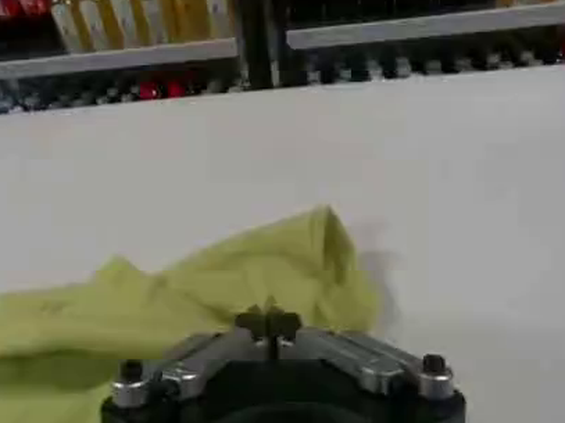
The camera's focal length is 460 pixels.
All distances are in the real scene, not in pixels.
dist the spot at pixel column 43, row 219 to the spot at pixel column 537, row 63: 109.6 centimetres
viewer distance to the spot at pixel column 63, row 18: 102.8 centimetres
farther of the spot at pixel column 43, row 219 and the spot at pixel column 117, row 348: The spot at pixel column 43, row 219
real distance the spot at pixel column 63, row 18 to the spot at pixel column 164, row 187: 84.5 centimetres
